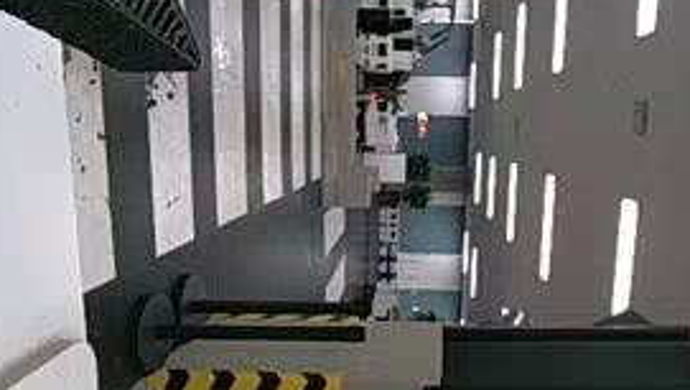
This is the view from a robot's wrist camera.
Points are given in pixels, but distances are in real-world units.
The distance separating pixel (525, 184) and pixel (255, 36) is roughly 5.0 m.
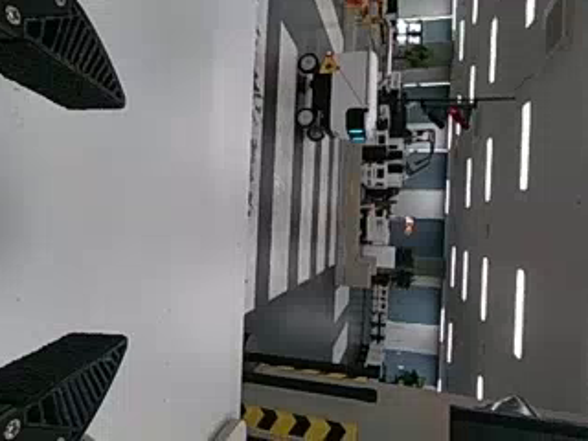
The distance separating pixel (294, 52) and pixel (100, 248) is roughly 3.7 m.
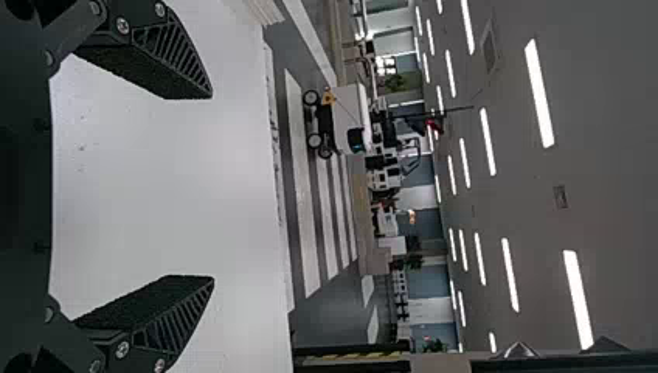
The distance separating pixel (360, 288) and pixel (242, 143) is roughly 6.2 m.
